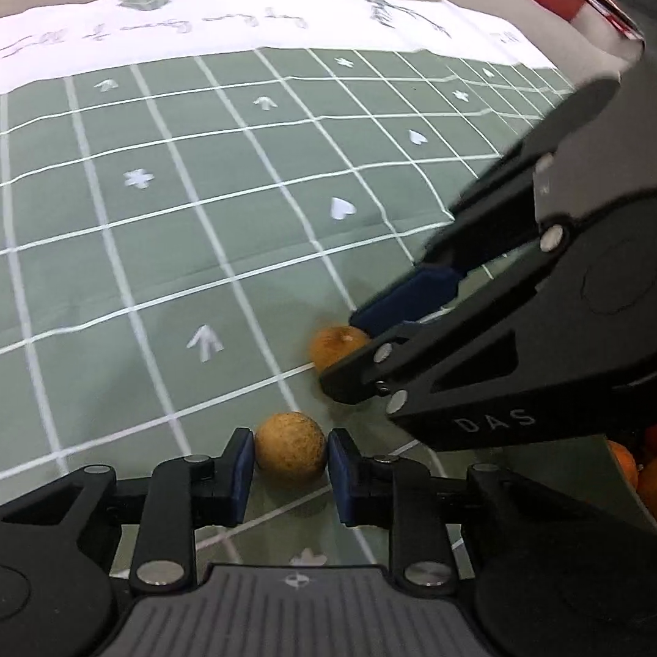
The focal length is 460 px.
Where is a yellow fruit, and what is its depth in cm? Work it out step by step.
Position in the image: (288, 440)
Edges: (287, 413), (292, 483)
Apparent span = √((292 - 287)² + (483 - 413)²) = 70 px
Actual span ≈ 2.4 cm
Distance = focal length · actual span / apparent span = 460 · 2.4 / 70 = 15.8 cm
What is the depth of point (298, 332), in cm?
20.2
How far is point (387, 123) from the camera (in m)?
0.294
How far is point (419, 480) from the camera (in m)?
0.096
